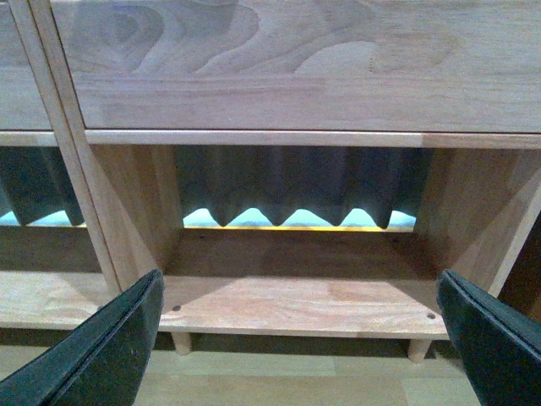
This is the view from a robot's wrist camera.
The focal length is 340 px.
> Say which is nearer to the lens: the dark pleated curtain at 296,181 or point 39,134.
point 39,134
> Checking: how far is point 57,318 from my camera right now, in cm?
around 59.7 centimeters
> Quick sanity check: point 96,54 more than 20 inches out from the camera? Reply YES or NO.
NO
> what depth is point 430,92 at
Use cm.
around 36.2 centimeters
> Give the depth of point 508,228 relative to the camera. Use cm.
around 46.3 centimeters
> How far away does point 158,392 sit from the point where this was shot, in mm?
around 660 millimeters
